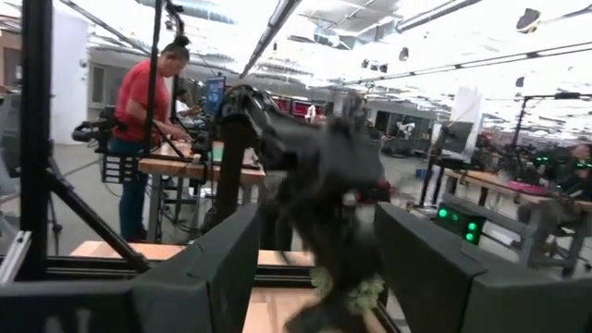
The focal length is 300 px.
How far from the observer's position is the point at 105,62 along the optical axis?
4966 millimetres

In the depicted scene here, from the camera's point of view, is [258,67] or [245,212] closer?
[245,212]

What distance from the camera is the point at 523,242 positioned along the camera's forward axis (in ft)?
9.550

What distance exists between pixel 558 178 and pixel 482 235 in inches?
39.38

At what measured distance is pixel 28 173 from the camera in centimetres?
56.9

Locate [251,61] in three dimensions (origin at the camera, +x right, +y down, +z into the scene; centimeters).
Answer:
(-75.2, -176.5, 508.8)

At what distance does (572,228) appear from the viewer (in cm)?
292.0

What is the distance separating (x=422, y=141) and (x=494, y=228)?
6.908 ft

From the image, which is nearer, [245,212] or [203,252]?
[203,252]

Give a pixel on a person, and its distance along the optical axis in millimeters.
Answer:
(143, 120), 1983 millimeters

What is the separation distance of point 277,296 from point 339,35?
16.716ft

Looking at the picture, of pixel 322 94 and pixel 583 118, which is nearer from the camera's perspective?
pixel 583 118

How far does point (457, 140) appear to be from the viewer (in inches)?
142.63

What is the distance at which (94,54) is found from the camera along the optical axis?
4929 millimetres

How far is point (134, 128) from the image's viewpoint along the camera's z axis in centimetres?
200.3

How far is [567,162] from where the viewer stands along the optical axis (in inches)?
109.79

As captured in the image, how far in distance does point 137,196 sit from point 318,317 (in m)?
2.246

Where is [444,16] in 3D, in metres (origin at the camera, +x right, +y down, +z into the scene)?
(1.971, -1.968, 3.916)
